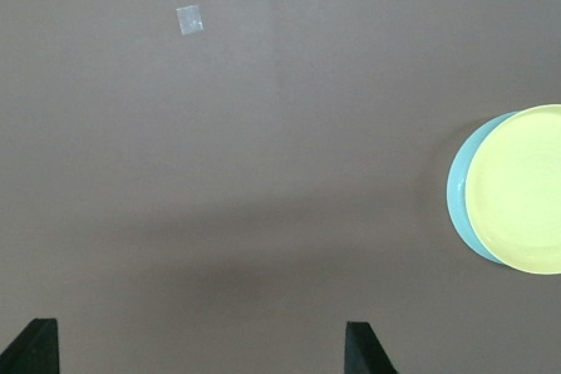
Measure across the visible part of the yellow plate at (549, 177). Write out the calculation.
Actual span ≈ 18.0 cm
Edge pixels: (548, 106), (548, 272)
Span in pixels = 272 − 106 = 166 px
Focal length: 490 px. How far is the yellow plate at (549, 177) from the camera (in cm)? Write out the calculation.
Distance = focal length × actual span / span in pixels = 490 × 18.0 / 166 = 53.1 cm
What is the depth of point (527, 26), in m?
0.528
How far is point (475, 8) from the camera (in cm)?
52.6
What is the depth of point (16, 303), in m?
0.569
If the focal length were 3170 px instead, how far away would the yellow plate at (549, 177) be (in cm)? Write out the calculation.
Distance = focal length × actual span / span in pixels = 3170 × 18.0 / 166 = 343.7 cm
